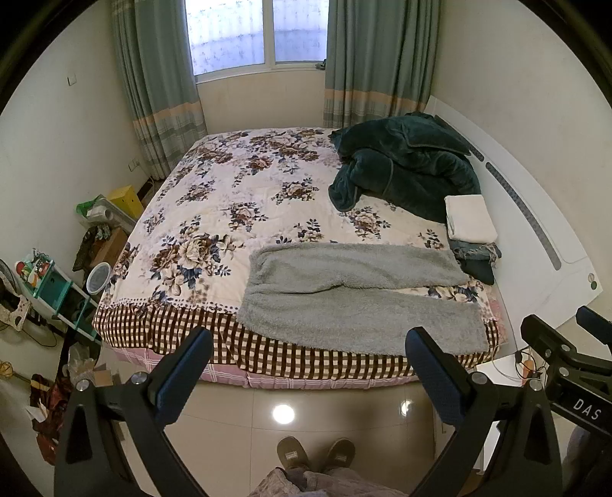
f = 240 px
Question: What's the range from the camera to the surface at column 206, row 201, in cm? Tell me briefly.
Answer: The surface at column 206, row 201 lies at roughly 109.6cm from the camera.

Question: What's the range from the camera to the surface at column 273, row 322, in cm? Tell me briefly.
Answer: The surface at column 273, row 322 lies at roughly 69.5cm from the camera.

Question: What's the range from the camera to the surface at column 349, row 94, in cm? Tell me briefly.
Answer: The surface at column 349, row 94 lies at roughly 148.0cm from the camera.

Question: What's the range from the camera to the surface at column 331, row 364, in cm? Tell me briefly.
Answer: The surface at column 331, row 364 lies at roughly 64.1cm from the camera.

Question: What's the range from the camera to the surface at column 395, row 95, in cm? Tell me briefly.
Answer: The surface at column 395, row 95 lies at roughly 144.8cm from the camera.

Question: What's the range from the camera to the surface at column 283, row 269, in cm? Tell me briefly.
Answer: The surface at column 283, row 269 lies at roughly 83.2cm from the camera.

